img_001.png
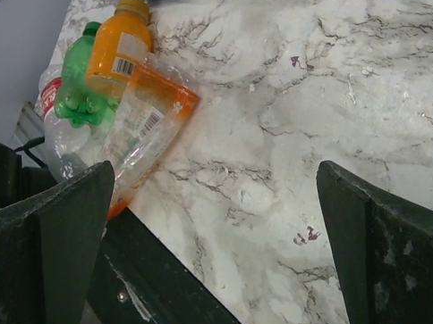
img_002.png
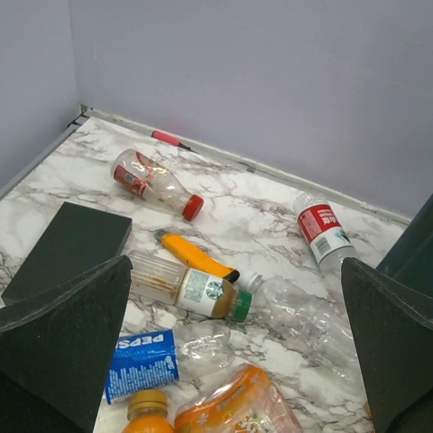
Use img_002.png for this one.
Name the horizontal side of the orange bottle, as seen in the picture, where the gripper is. right
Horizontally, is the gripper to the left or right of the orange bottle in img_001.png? right
